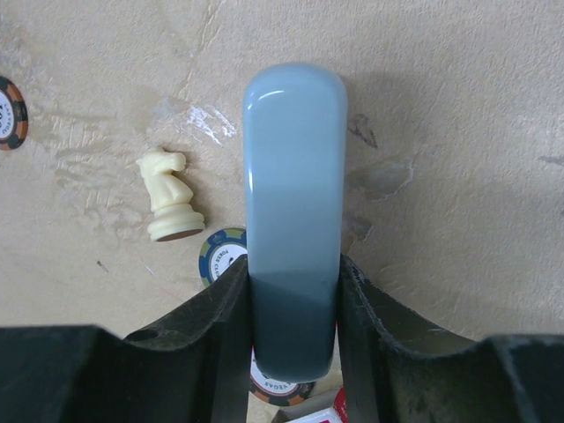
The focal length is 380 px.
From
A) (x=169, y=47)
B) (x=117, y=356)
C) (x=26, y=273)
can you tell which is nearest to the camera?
(x=117, y=356)

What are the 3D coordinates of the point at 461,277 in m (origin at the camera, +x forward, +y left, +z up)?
(0.137, -0.066, -0.024)

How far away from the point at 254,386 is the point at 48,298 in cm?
14.3

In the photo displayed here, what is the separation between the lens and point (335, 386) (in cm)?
16.8

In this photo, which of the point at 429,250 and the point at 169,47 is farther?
the point at 169,47

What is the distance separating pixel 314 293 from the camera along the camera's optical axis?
11.1 cm

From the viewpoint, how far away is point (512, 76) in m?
0.12

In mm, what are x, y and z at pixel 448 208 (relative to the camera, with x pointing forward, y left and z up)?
(134, -60, 1)

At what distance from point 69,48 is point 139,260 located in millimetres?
108

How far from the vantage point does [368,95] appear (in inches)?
5.39

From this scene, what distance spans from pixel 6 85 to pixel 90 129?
0.06 meters

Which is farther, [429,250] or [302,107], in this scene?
[429,250]

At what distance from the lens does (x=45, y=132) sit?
0.21 metres

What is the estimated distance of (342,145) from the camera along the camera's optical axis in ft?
0.33

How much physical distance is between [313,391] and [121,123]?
154 mm

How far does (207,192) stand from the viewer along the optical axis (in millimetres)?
173

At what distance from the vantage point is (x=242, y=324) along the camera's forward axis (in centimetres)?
10.2

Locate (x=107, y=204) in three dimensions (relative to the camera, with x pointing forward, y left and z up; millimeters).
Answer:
(200, 90, 3)

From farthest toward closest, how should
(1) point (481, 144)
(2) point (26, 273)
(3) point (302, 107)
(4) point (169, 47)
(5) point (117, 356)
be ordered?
(2) point (26, 273) > (4) point (169, 47) > (1) point (481, 144) > (3) point (302, 107) > (5) point (117, 356)

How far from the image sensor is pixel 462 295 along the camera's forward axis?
0.454ft

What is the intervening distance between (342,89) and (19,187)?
0.21 metres

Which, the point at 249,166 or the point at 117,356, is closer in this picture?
the point at 117,356

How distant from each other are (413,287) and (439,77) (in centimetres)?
7.7
